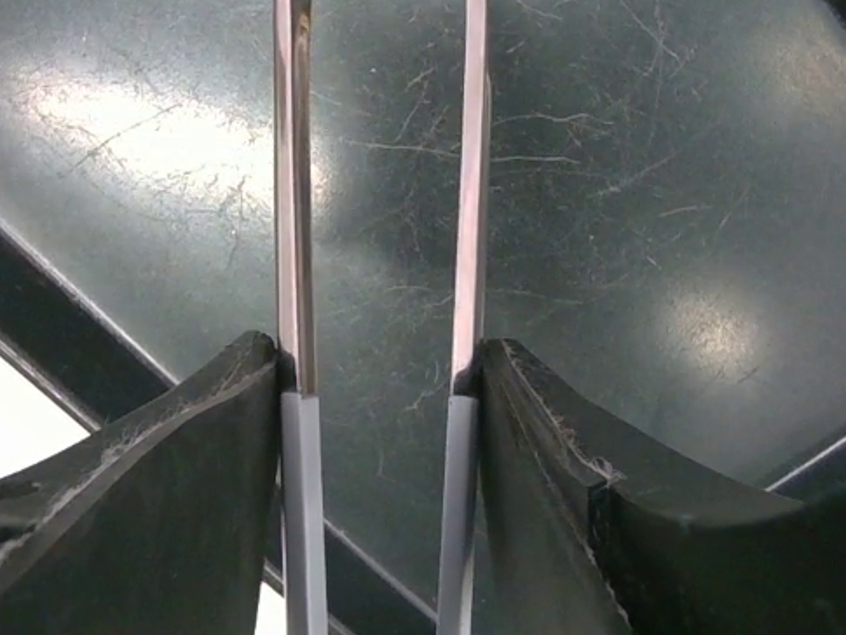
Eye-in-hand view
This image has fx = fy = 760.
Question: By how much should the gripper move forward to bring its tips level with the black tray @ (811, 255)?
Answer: I'd say 0.057m.

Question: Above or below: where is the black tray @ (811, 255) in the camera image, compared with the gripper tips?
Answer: In the camera image, the black tray @ (811, 255) is above the gripper tips.

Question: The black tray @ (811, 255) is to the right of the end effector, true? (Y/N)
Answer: Y.

